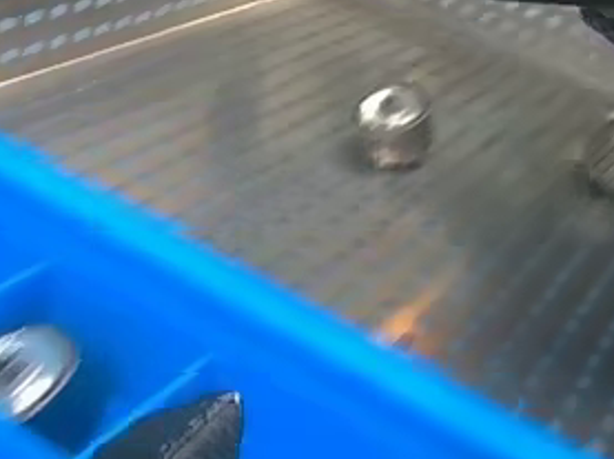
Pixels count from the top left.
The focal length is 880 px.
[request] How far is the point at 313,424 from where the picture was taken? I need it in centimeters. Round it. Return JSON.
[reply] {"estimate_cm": 21}
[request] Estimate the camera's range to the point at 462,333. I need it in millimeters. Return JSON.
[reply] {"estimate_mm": 307}
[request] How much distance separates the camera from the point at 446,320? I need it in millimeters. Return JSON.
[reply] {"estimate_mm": 313}
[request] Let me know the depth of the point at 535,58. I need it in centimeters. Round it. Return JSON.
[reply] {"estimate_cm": 56}
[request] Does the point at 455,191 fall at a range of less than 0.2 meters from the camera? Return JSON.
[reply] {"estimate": false}
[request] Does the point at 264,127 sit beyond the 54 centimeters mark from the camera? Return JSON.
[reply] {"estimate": false}
